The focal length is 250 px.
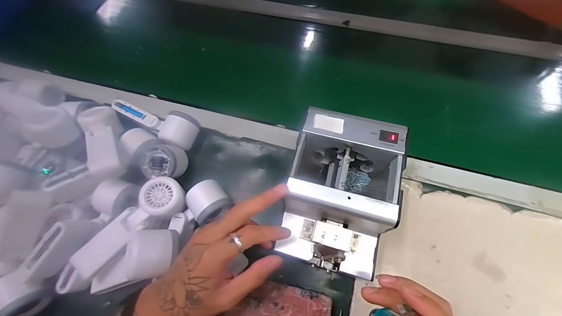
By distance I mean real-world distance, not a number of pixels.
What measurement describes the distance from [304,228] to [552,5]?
0.717m

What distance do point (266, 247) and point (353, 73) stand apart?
1545 mm

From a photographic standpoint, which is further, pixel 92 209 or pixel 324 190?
pixel 92 209

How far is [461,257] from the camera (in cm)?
37.1

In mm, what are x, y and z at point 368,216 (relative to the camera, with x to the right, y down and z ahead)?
(93, 62, 269)

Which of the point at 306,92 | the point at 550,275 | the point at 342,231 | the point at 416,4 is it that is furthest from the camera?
the point at 306,92

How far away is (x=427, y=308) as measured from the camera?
0.194 meters

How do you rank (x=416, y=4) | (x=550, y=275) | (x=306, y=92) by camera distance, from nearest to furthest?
(x=550, y=275) → (x=416, y=4) → (x=306, y=92)

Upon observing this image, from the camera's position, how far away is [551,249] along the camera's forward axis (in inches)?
14.37

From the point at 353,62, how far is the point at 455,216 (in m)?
1.393

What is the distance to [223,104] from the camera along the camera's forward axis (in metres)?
0.972

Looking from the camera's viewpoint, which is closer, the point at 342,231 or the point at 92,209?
the point at 342,231

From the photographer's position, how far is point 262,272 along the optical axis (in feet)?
0.879

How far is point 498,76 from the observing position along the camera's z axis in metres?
1.141

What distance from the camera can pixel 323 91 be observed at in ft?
5.541

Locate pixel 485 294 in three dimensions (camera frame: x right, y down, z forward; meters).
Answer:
(0.281, 0.187, 0.349)

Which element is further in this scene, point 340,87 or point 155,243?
point 340,87

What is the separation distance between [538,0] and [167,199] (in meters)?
0.840

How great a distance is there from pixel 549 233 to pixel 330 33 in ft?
4.452

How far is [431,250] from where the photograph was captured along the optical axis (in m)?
0.376

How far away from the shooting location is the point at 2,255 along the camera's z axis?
32.9 cm

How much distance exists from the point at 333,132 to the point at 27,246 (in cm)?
42.6

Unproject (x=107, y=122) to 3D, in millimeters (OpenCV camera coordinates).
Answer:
(-281, -57, 412)
